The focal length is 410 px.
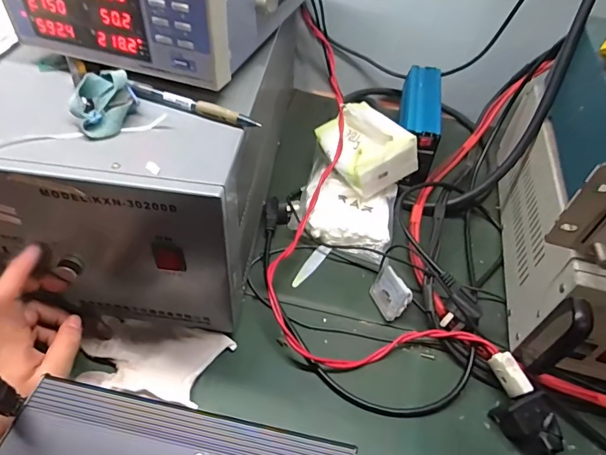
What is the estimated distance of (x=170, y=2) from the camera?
0.311 m

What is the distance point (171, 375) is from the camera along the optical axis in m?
0.402

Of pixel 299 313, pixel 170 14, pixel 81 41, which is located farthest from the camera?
pixel 299 313

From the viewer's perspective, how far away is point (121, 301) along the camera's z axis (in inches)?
17.34

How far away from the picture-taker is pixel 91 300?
0.431 m

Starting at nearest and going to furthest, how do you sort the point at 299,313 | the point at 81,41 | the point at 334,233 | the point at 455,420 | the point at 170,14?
the point at 170,14 < the point at 81,41 < the point at 455,420 < the point at 299,313 < the point at 334,233

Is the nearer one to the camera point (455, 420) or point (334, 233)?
point (455, 420)

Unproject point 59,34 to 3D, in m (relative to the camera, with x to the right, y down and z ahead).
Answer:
(-0.221, -0.175, 0.367)

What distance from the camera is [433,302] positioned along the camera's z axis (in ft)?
1.523

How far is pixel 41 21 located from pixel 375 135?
0.392 m

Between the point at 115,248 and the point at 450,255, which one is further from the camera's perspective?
the point at 450,255

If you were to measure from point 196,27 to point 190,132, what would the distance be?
81 millimetres

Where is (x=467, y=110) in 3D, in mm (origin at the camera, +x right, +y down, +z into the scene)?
(305, -217, 771)

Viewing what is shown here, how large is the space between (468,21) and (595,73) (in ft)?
1.230

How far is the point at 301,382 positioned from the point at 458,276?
24.8 cm

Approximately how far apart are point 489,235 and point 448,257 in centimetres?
7.2

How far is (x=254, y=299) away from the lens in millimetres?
483

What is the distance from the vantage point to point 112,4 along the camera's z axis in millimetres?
333

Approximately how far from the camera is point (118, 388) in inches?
14.98

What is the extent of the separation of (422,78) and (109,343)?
59.8 centimetres

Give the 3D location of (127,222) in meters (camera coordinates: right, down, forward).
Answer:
(-0.190, -0.005, 0.440)

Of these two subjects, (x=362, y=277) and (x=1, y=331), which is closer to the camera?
(x=1, y=331)

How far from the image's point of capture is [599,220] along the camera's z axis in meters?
0.337
